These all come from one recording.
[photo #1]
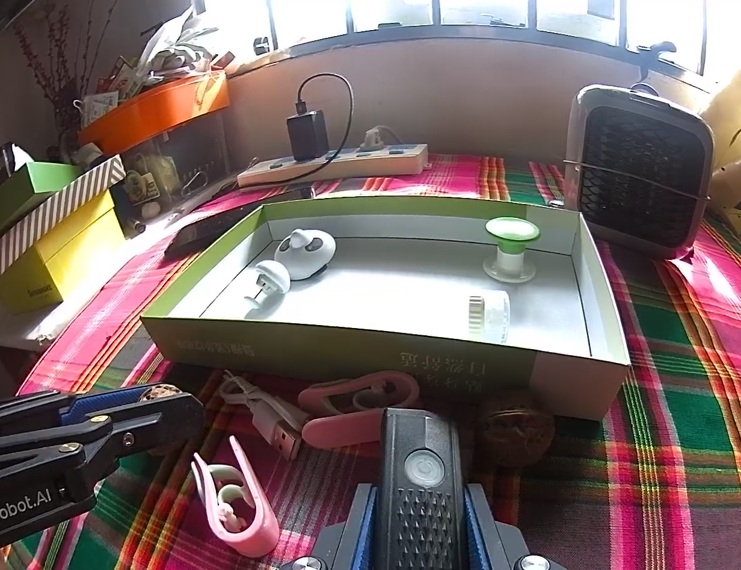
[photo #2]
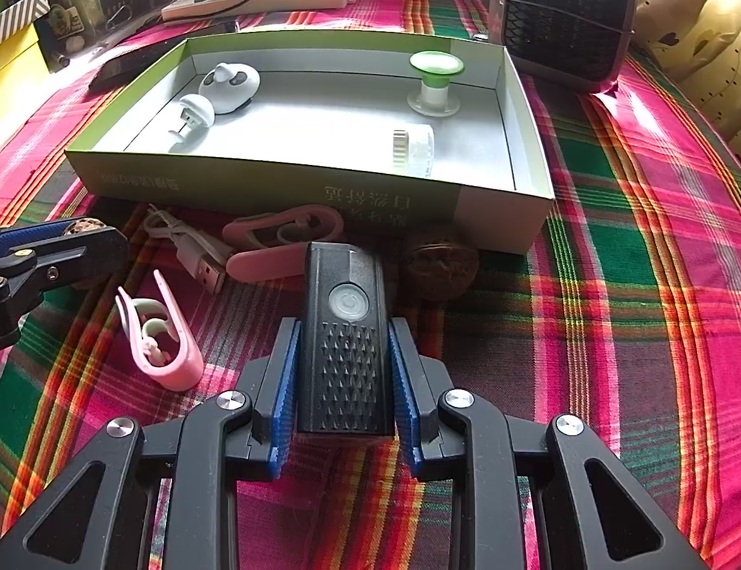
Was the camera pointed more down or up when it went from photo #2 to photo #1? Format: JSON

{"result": "up"}

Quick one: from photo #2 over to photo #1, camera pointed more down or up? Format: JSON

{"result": "up"}

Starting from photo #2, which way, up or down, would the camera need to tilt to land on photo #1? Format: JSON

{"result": "up"}

